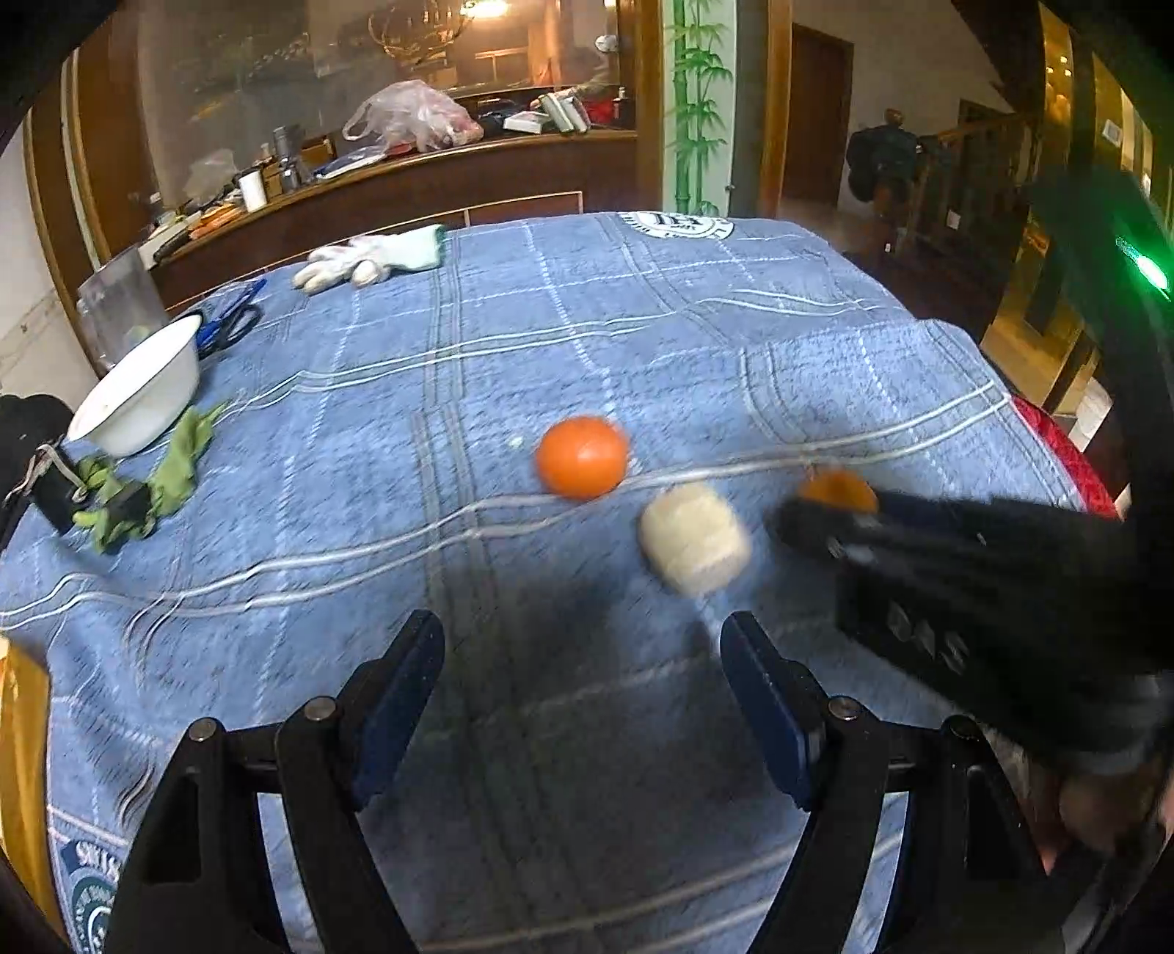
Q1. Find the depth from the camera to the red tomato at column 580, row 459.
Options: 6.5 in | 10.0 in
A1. 6.5 in

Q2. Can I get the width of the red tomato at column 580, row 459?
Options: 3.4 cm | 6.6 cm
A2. 3.4 cm

